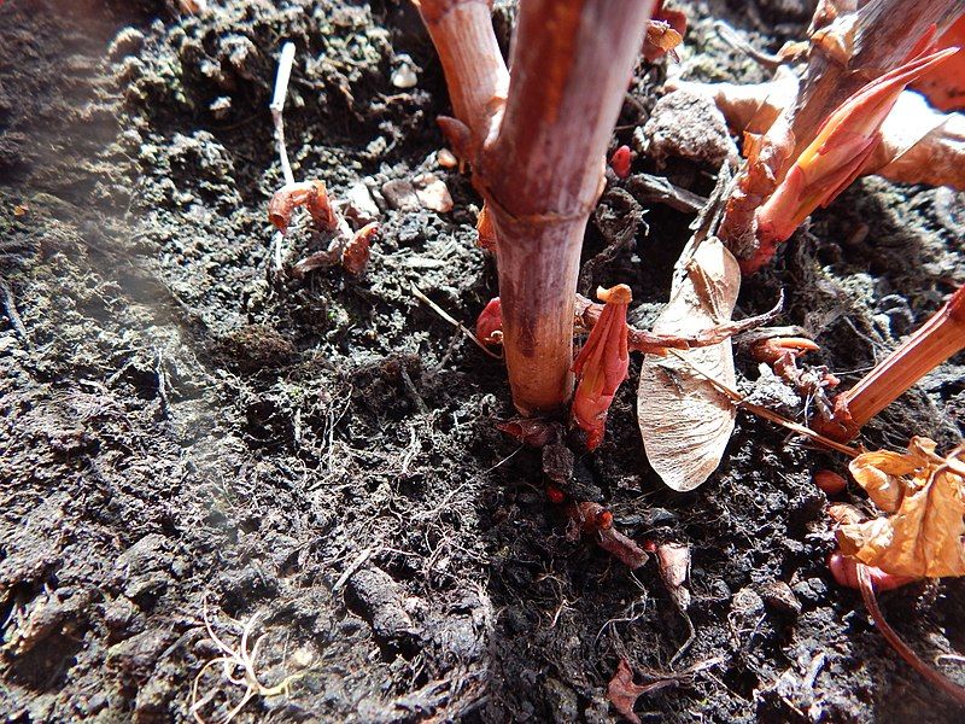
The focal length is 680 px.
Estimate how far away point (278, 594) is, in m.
0.095
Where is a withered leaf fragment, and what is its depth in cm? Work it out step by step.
Position in the image: (298, 199)
Opposite edges: (268, 204), (331, 206)
Span in pixels = sqrt((331 - 268)**2 + (206 - 204)**2) = 63 px
Physical span ~ 1.1 cm
Distance = focal length * physical span / span in pixels = 680 * 1.1 / 63 = 11.9 cm
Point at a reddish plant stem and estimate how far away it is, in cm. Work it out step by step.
Position in the image: (671, 340)
Opposite edges: (577, 323), (770, 321)
Span in pixels = sqrt((770 - 577)**2 + (323 - 321)**2) = 193 px
Physical span ~ 3.1 cm
Distance = focal length * physical span / span in pixels = 680 * 3.1 / 193 = 10.9 cm
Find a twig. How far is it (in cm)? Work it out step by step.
Position in the image: (279, 138)
Opposite edges: (279, 270), (286, 44)
Span in pixels = sqrt((286 - 279)**2 + (270 - 44)**2) = 226 px
Physical span ~ 4.4 cm
Distance = focal length * physical span / span in pixels = 680 * 4.4 / 226 = 13.2 cm
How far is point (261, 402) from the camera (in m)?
0.111
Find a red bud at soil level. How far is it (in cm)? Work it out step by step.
Position in the image: (602, 365)
Opposite edges: (588, 448), (619, 284)
Span in pixels = sqrt((619 - 588)**2 + (448 - 284)**2) = 167 px
Physical span ~ 2.5 cm
Distance = focal length * physical span / span in pixels = 680 * 2.5 / 167 = 10.2 cm
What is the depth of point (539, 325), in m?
0.095
